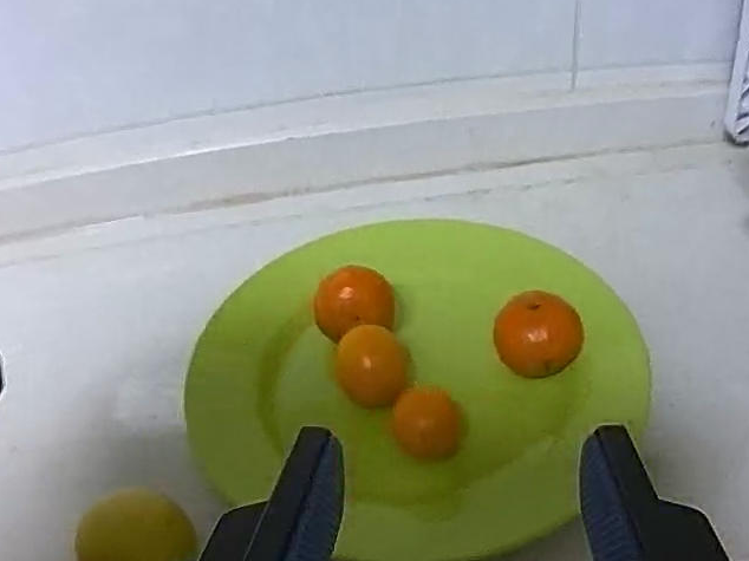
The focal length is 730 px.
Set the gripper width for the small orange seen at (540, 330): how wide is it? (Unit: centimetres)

4.1

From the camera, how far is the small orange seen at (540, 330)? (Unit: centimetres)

33.3

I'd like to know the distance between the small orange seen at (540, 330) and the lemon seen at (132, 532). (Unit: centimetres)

19.7

